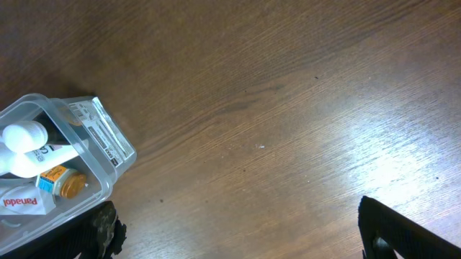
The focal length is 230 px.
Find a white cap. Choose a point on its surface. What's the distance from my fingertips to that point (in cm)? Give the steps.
Where the fingertips would meet: at (227, 214), depth ≈ 9.5 cm
White cap: at (24, 135), depth ≈ 22.3 cm
Ahead = object depth − fingertip depth = 22.3 − 9.5 = 12.8 cm
Right of the fingertips ≈ -19.6 cm
Down from the fingertips ≈ -2.8 cm
Distance = √(ahead² + right² + down²) = √(12.8² + (-19.6)² + (-2.8)²) = 23.6 cm
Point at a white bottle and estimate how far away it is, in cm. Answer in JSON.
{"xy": [26, 165], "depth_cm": 24.9}
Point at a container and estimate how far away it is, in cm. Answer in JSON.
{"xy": [83, 122], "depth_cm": 26.6}
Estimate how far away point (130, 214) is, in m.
0.378
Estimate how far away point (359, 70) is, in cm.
29.4
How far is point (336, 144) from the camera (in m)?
0.321
